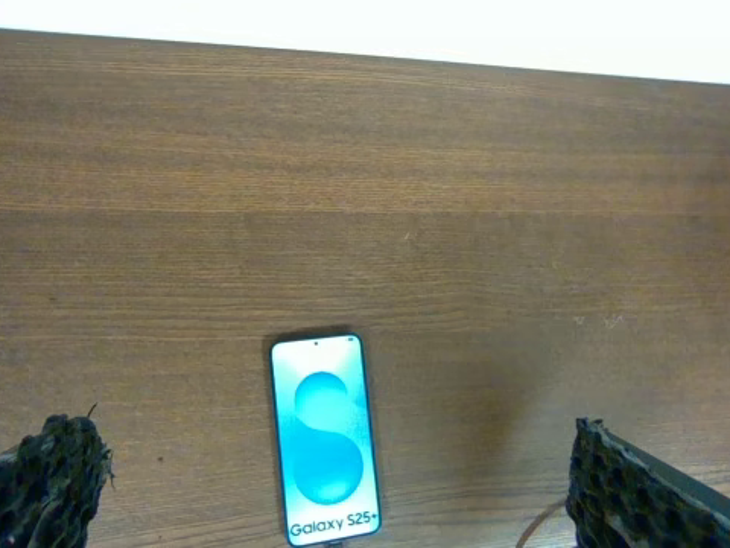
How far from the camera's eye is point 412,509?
40.8 cm

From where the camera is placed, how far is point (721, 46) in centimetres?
48.2

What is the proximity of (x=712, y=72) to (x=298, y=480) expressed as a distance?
0.581m

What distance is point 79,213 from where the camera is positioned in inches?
14.89

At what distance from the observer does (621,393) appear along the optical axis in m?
0.470

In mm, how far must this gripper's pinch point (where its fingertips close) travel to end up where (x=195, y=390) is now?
318

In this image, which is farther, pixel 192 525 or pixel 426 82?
pixel 426 82

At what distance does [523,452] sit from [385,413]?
0.132 m

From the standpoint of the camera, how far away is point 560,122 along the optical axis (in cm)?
49.8

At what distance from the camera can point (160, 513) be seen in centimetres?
36.2

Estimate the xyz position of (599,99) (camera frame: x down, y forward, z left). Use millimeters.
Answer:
(-179, 513, -241)

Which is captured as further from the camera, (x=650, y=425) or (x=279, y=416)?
(x=650, y=425)

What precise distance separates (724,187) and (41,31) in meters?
0.671

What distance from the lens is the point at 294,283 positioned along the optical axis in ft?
1.349

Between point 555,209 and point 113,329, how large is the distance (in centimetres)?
40.7

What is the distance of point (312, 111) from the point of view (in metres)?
0.436

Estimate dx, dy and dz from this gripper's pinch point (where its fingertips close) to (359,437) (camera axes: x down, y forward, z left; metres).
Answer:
(0.098, 0.302, 0.000)

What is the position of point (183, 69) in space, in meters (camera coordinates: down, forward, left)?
(-0.174, 0.413, 0.155)

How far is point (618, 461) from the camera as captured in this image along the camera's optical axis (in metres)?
0.086

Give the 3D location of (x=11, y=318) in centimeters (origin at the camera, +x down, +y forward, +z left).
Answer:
(3.4, 35.7, 26.4)

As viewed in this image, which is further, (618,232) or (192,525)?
(618,232)

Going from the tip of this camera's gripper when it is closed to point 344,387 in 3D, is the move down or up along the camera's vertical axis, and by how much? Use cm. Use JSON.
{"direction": "down", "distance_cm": 5.8}

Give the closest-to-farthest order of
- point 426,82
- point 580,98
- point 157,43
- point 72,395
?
point 72,395 < point 157,43 < point 426,82 < point 580,98

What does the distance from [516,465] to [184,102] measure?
42.2 centimetres

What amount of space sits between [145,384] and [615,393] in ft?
1.363

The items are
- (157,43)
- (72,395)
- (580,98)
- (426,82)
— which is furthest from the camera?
(580,98)

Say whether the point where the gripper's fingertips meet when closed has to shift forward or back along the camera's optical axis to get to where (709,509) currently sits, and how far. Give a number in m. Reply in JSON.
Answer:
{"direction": "back", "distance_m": 0.027}
